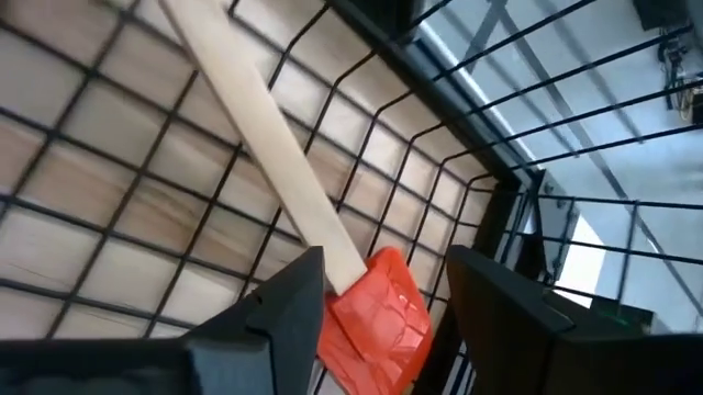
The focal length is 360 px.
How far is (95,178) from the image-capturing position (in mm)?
126

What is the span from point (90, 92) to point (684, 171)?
3.75m

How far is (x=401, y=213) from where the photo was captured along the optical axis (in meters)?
0.21

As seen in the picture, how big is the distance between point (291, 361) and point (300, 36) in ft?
0.49

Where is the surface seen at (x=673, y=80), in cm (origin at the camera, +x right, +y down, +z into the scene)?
(233.9, -86.7, 264.6)

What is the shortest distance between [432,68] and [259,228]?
5.14 inches

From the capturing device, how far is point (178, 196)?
14.2cm

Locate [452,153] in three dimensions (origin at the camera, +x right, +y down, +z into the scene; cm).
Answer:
(5.9, -2.8, 23.0)

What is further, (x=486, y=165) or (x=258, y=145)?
(x=486, y=165)

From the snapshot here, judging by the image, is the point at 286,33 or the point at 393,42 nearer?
the point at 286,33

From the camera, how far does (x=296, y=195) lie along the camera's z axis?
6.04 inches

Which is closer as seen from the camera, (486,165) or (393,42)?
(393,42)

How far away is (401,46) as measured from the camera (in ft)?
0.64

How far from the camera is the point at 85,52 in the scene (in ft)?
0.41

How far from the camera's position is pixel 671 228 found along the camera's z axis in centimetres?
247.2

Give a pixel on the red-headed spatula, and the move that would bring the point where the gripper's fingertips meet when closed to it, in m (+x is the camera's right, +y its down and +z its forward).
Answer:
[374,307], offset (-0.004, 0.036, 0.068)

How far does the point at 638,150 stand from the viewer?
2.28 m

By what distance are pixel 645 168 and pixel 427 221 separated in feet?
9.26
